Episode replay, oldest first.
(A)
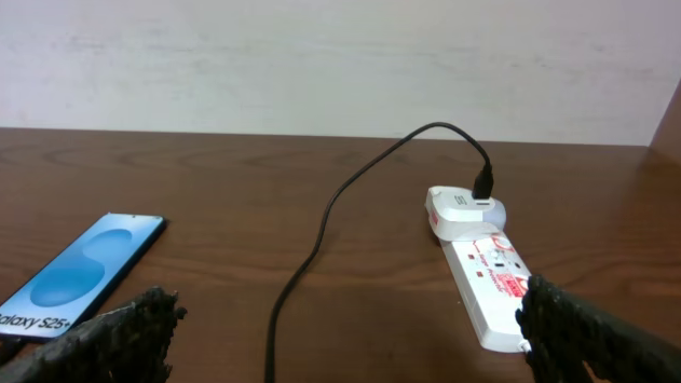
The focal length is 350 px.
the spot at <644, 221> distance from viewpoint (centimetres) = 42
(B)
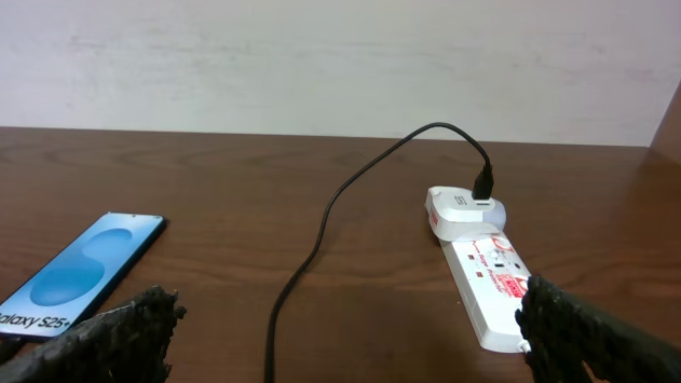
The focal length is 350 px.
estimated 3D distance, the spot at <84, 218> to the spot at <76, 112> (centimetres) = 30
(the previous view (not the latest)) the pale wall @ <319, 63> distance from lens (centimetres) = 56
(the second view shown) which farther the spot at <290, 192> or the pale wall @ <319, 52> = pale wall @ <319, 52>
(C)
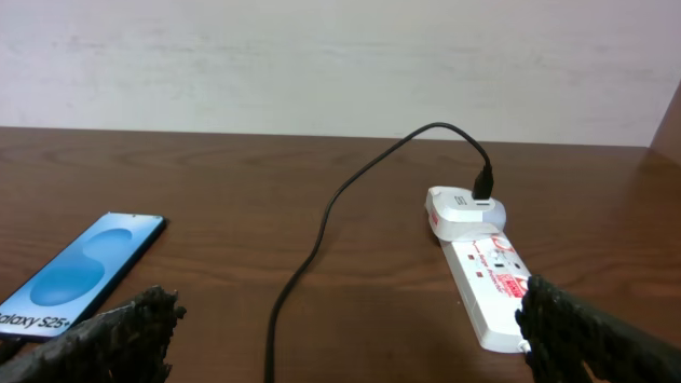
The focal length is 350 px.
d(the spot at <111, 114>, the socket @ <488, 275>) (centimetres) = 64
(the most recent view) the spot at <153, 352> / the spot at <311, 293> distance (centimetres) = 24
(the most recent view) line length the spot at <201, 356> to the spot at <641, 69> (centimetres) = 75
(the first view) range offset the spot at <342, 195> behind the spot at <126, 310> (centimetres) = 38
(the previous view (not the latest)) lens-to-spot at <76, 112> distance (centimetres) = 60
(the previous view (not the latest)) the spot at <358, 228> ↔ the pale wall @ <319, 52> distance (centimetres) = 31
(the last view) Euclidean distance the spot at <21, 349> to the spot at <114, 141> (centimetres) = 40
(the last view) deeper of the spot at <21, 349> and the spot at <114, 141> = spot at <114, 141>
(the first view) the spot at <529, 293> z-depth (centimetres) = 9
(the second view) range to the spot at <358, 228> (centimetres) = 40
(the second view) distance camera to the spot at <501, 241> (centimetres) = 35
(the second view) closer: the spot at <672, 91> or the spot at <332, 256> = spot at <332, 256>
